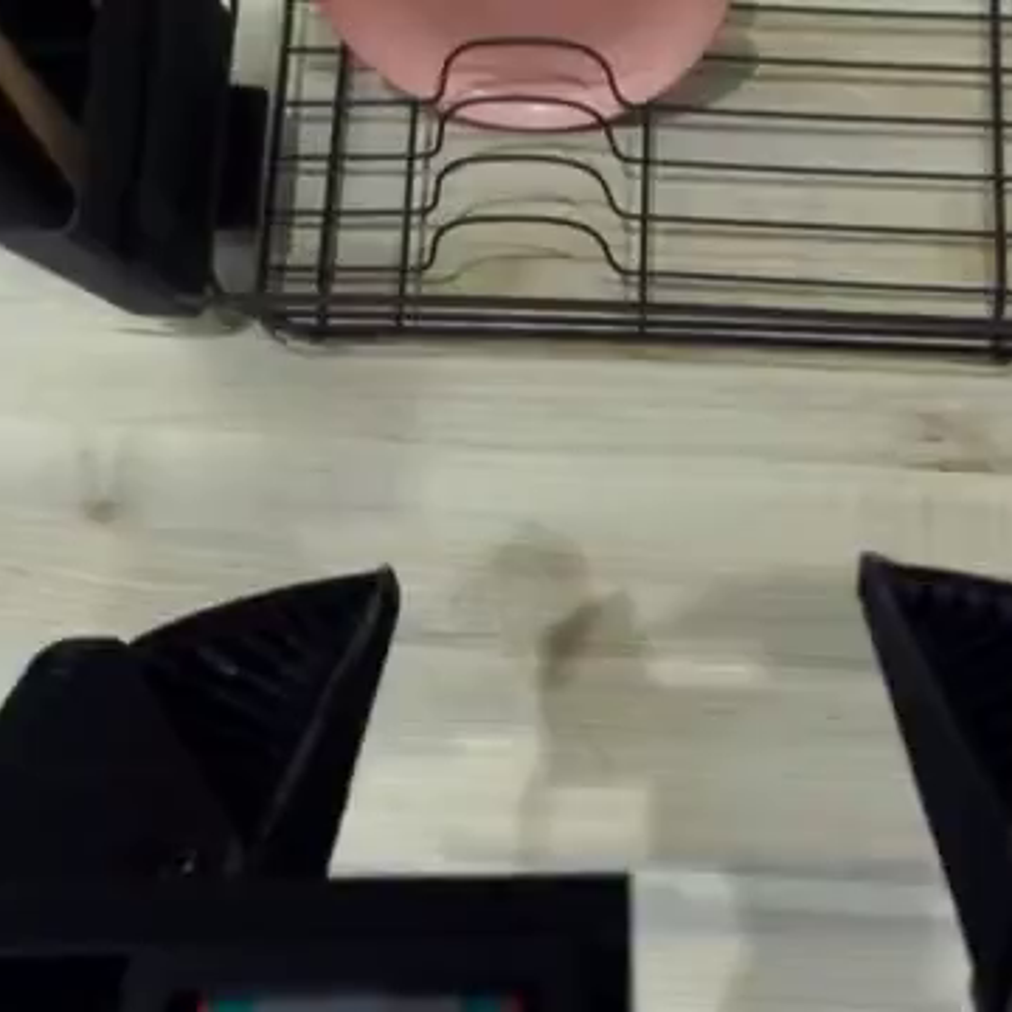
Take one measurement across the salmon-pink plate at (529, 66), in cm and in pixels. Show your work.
Real span ≈ 14.6 cm
Opposite edges: (366, 64), (695, 64)
Apparent span = 695 − 366 = 329 px
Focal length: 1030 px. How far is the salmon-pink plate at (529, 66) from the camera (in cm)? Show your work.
Distance = focal length × real span / apparent span = 1030 × 14.6 / 329 = 45.7 cm
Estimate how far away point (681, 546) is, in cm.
46.4
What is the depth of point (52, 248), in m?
0.36
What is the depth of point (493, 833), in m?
0.44
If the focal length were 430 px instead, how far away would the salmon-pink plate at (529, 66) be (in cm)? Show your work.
Distance = focal length × real span / apparent span = 430 × 14.6 / 329 = 19.1 cm
